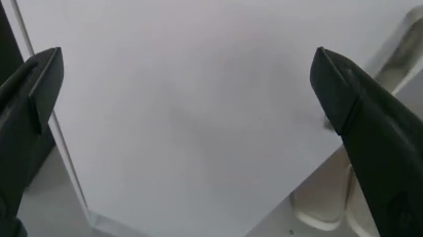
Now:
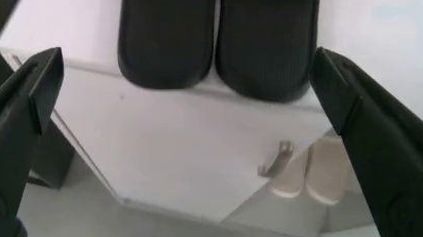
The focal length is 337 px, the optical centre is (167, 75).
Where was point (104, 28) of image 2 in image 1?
out of view
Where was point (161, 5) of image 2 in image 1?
out of view
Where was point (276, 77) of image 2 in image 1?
out of view
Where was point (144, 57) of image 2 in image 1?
out of view
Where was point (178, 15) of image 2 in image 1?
out of view
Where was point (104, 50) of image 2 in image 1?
out of view
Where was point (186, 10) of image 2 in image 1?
out of view
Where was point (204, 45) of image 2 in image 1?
out of view
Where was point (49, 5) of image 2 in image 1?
out of view
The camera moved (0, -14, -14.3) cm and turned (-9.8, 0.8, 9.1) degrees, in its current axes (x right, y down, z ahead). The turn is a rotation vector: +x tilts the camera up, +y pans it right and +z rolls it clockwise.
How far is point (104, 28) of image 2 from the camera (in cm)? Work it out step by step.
Match in image 1: out of view, so can't triangulate
Estimated depth ≈ 30.1 cm
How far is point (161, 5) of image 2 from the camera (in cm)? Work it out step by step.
Match in image 1: out of view, so can't triangulate
Estimated depth ≈ 29.0 cm
